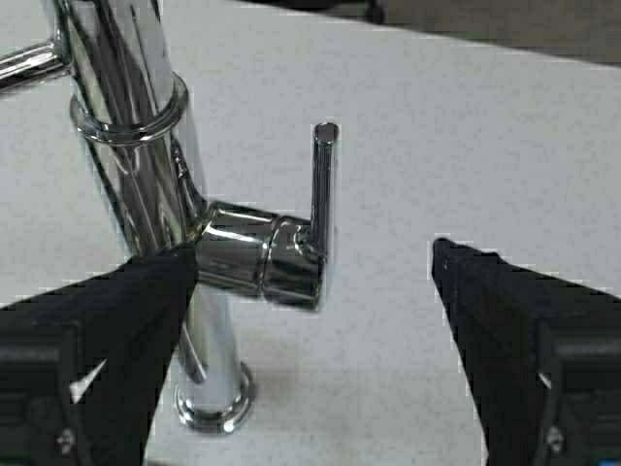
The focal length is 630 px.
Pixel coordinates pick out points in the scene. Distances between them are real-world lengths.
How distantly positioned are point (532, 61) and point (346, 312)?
0.33 meters

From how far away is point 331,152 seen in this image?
0.672ft

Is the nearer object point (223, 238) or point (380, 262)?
point (223, 238)

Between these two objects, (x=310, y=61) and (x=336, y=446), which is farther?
(x=310, y=61)

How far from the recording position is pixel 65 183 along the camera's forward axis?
0.50m

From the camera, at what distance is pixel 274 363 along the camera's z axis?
0.42 meters

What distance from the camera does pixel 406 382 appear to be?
412 mm

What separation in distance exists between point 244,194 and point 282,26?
0.21m

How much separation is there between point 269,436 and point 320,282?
0.19 metres

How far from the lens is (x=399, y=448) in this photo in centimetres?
38.7

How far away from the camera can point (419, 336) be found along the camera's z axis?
0.43 meters

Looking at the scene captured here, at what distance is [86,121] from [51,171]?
336mm

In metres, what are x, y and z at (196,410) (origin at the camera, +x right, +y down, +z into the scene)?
(-0.087, 0.119, 0.386)

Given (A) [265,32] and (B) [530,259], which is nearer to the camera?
(B) [530,259]

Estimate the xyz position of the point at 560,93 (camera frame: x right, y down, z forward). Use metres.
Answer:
(0.205, -0.115, 0.574)

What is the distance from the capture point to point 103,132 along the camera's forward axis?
20.0 centimetres

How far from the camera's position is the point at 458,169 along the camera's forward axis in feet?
1.71

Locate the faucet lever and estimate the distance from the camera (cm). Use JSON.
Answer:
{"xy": [322, 189], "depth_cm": 21.8}
